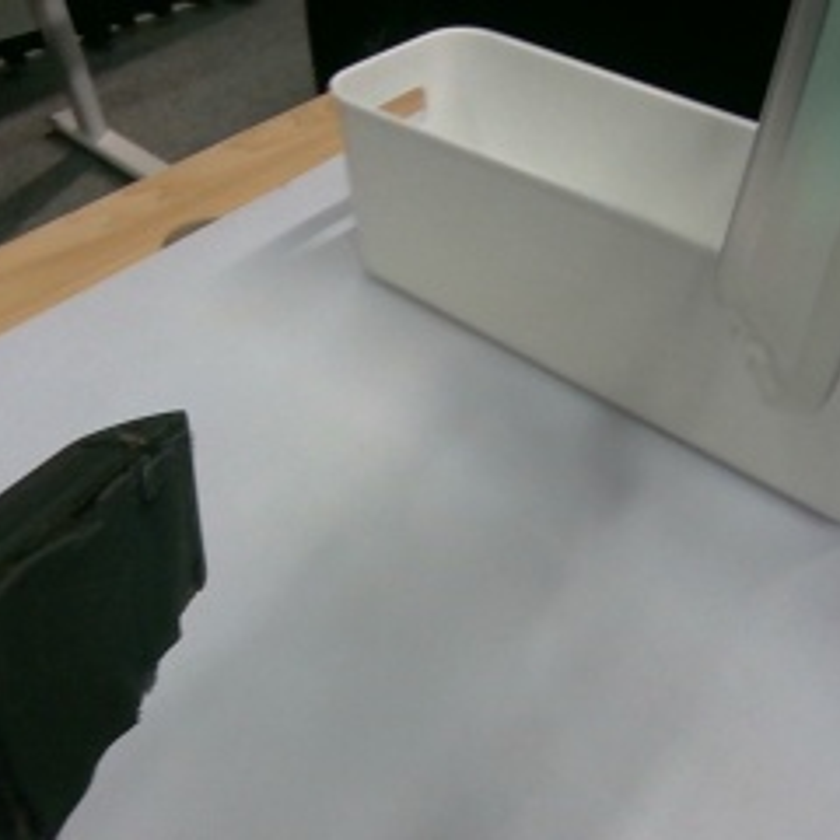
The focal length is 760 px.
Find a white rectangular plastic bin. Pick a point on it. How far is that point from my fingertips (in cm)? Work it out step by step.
Where the fingertips would meet: pixel (555, 471), depth ≈ 11.4 cm
White rectangular plastic bin: pixel (589, 264), depth ≈ 28.3 cm
Forward = object depth - fingertip depth = 28.3 - 11.4 = 16.9 cm
Right of the fingertips ≈ 2.7 cm
Down from the fingertips ≈ -6.6 cm
Straight-line distance = √(forward² + right² + down²) = √(16.9² + 2.7² + (-6.6)²) = 18.3 cm
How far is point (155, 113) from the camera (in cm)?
182.6
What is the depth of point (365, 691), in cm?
24.0
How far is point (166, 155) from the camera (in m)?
1.703
